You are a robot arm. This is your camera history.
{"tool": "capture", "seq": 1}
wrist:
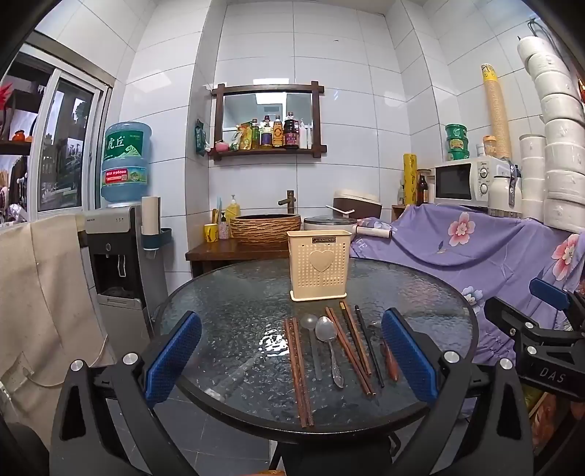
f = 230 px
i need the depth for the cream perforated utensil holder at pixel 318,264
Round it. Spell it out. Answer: Twenty inches
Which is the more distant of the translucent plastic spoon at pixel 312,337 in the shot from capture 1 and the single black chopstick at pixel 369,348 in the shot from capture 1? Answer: The translucent plastic spoon
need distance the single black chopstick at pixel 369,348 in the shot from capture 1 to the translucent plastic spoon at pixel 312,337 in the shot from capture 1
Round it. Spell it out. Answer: Four inches
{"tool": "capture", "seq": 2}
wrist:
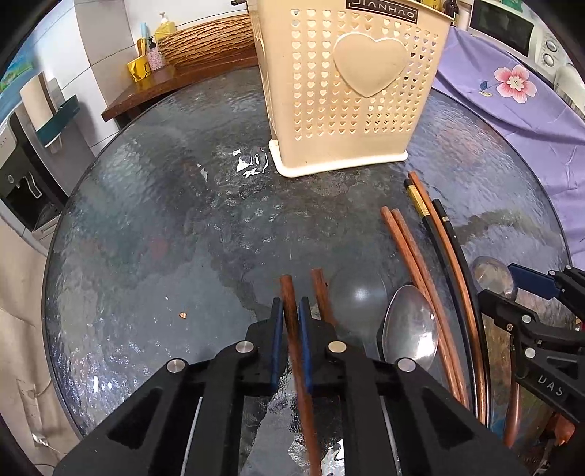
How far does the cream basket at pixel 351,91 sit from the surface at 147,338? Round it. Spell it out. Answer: Nine inches
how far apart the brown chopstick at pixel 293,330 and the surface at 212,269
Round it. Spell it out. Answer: Three inches
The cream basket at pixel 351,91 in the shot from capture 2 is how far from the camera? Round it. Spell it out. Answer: Five inches
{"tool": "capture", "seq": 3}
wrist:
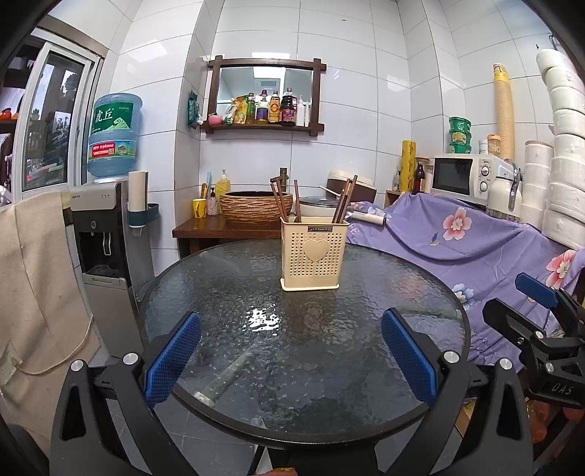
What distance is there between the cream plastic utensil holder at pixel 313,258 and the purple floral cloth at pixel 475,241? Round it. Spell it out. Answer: Twenty-eight inches
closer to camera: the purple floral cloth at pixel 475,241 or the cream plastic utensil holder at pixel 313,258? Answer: The cream plastic utensil holder
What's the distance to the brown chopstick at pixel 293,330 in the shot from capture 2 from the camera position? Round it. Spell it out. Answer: Four inches
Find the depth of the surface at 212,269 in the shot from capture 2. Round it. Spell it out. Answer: Six inches
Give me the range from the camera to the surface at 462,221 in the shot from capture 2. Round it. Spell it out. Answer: Six inches
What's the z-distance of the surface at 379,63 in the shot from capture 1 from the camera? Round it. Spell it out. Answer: Fifty inches
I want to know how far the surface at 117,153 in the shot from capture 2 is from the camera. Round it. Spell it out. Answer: Ten inches
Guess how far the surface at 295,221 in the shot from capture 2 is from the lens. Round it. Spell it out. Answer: Six inches
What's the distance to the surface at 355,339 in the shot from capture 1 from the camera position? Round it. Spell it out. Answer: Fourteen inches
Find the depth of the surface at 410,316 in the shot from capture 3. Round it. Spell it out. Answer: Sixteen inches
